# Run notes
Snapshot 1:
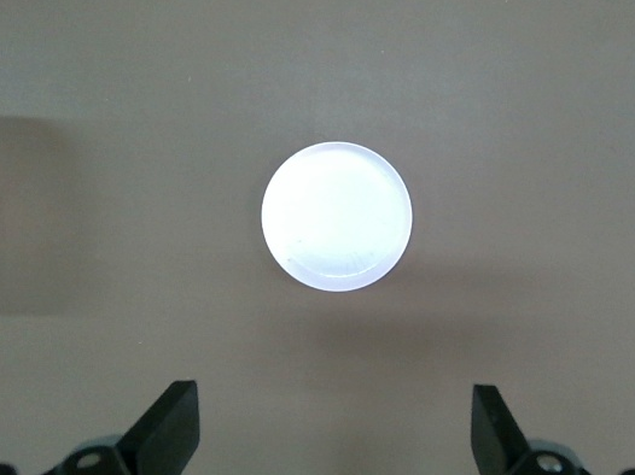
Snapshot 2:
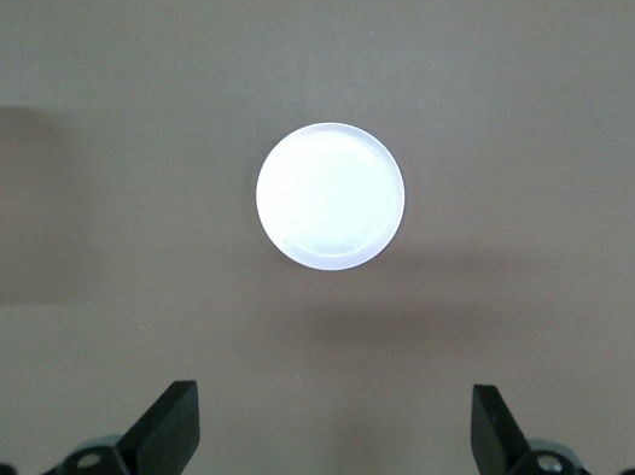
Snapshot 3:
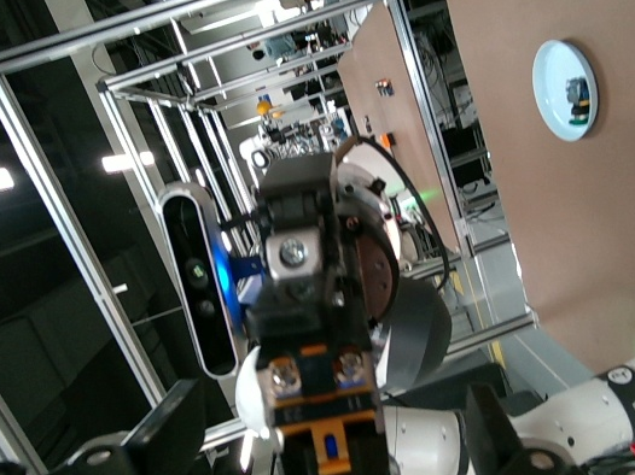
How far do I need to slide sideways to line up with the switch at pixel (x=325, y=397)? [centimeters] Left 0.6cm.
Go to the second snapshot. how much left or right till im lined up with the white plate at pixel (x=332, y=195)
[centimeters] Left 3.3cm.
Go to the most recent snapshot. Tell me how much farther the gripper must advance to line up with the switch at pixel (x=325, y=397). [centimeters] 1.4cm.
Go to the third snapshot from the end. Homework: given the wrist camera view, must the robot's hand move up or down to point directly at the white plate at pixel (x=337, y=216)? Up.
